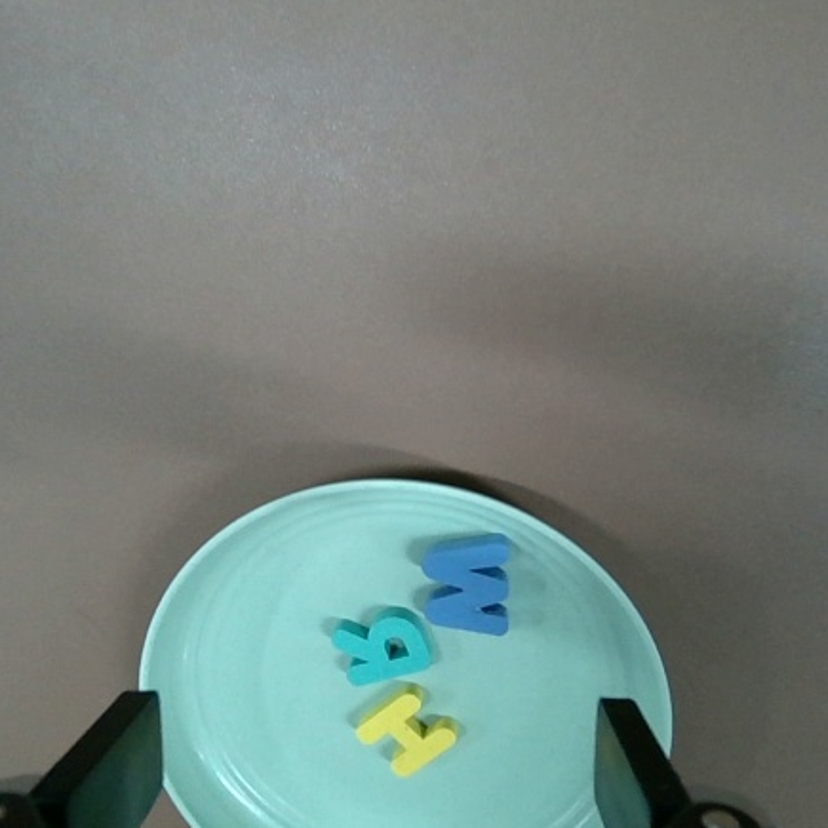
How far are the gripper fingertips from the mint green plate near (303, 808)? 180 mm
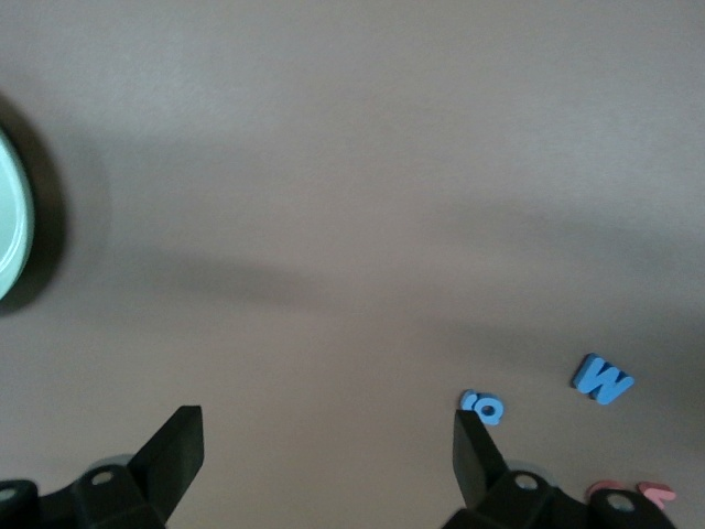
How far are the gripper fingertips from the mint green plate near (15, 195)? 284 mm
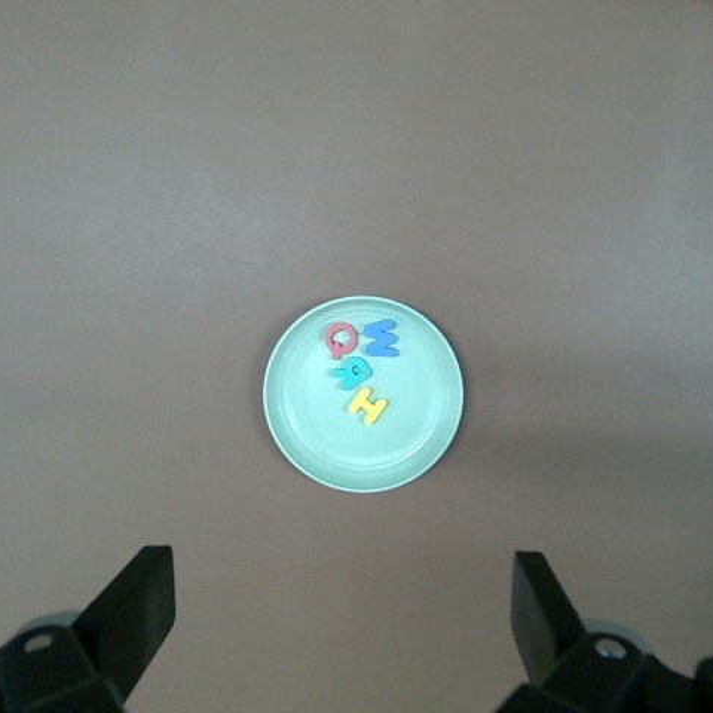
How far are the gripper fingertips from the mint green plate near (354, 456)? 443 mm
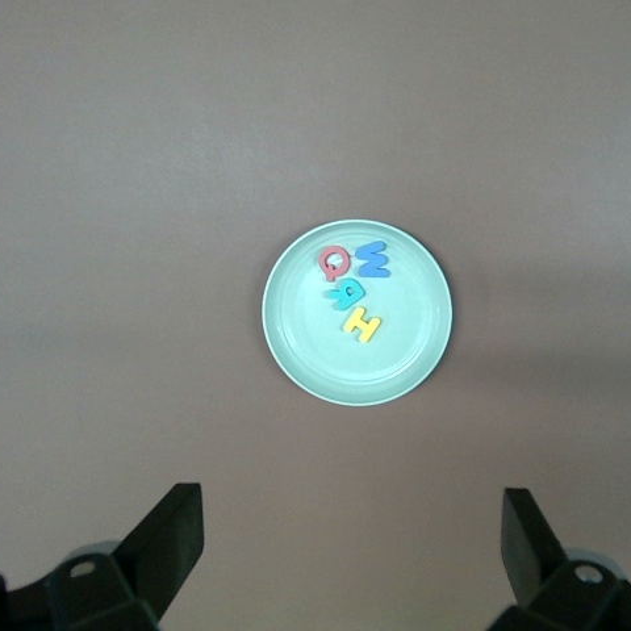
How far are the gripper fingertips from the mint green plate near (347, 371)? 408 mm
